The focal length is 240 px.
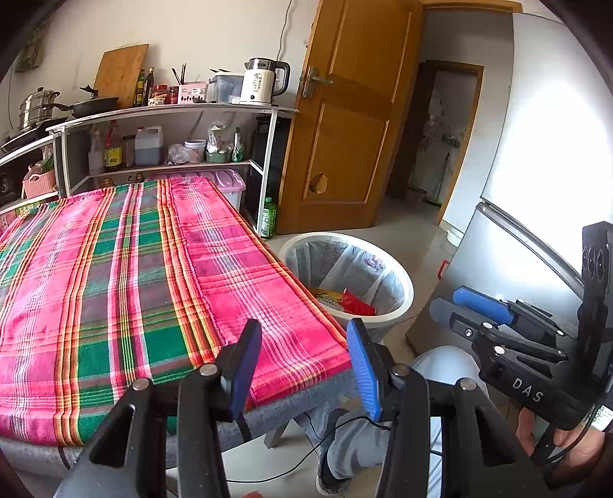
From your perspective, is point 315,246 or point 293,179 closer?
point 315,246

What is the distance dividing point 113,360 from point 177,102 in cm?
112.8

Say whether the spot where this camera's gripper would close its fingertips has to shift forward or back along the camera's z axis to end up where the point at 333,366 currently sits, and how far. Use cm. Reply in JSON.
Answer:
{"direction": "forward", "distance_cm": 4.7}

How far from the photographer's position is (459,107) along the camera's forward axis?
82.22 inches

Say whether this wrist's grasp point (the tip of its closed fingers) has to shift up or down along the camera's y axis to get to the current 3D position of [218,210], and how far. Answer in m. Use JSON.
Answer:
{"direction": "up", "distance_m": 0.125}

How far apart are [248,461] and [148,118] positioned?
153.4 cm

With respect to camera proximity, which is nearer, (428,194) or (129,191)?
(129,191)

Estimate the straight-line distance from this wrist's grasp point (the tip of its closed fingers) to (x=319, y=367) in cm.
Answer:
6.6

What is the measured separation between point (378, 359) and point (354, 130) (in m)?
1.352

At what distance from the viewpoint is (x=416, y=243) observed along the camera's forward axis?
5.588 feet

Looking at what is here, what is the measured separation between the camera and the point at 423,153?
8.476 ft

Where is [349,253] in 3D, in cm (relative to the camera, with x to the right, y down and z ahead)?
(9.8, -2.1, 48.2)

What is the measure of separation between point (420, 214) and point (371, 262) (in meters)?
2.348

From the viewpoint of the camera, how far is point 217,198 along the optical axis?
42.6 cm

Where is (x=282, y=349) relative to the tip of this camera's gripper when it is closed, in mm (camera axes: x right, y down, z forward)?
(-17, 37, 57)

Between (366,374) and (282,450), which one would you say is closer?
(366,374)

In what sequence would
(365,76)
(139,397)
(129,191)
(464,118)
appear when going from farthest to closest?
(464,118)
(365,76)
(129,191)
(139,397)

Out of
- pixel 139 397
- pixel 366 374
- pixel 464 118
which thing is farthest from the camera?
pixel 464 118

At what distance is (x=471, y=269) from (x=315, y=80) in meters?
1.049

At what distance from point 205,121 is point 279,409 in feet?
4.694

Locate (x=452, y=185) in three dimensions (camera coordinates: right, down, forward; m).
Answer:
(1.532, -0.796, 1.968)

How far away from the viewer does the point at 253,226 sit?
127.6cm

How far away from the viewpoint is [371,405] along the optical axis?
2.71 inches

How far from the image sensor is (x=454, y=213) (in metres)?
2.003

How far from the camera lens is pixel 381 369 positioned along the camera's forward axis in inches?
3.01

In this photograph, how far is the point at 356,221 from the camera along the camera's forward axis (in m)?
1.576

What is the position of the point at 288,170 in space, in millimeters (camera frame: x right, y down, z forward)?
(-72, -477, 1142)
